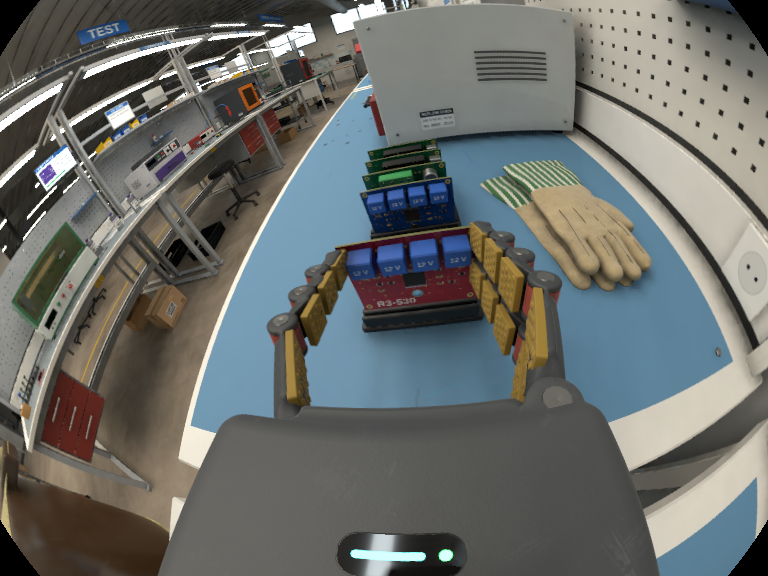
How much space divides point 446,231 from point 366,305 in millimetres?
104

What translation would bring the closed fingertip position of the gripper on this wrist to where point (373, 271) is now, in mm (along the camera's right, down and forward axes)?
(-23, 2, 15)

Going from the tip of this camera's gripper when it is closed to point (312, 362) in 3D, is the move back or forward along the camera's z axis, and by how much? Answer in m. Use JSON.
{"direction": "forward", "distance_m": 0.096}

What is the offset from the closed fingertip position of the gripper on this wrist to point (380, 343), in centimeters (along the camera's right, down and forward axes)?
(-1.9, 6.7, 9.2)

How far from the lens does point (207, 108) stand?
2.416m

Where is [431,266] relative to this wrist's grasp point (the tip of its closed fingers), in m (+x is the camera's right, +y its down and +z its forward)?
(0.016, -0.001, 0.009)

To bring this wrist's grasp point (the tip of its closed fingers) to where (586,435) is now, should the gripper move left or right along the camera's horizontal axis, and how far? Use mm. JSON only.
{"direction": "right", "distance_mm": 23}

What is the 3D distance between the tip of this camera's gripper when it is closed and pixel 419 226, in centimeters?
16.5

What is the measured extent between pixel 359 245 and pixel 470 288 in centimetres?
10.1

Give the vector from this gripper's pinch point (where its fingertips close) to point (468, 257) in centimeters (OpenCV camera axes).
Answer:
(3.9, -0.7, 0.1)

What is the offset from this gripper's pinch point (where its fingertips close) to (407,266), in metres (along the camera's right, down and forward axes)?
(0.001, -0.002, 0.019)

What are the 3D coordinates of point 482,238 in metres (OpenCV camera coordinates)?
(0.056, -0.028, 0.145)

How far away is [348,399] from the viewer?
23.0 cm

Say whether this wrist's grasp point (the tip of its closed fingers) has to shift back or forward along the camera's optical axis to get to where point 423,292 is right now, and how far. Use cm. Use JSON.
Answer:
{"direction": "forward", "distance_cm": 5.7}

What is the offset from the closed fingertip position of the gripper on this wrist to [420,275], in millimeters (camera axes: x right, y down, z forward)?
(12, 3, 38)

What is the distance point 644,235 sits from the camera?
24.7 centimetres

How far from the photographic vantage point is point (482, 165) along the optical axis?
42.5 cm

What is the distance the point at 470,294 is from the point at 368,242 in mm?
103

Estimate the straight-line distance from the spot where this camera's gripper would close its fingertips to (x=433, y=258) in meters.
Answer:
0.018

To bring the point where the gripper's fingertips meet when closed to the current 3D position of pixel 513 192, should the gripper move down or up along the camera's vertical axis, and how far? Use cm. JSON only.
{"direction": "up", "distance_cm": 12.5}
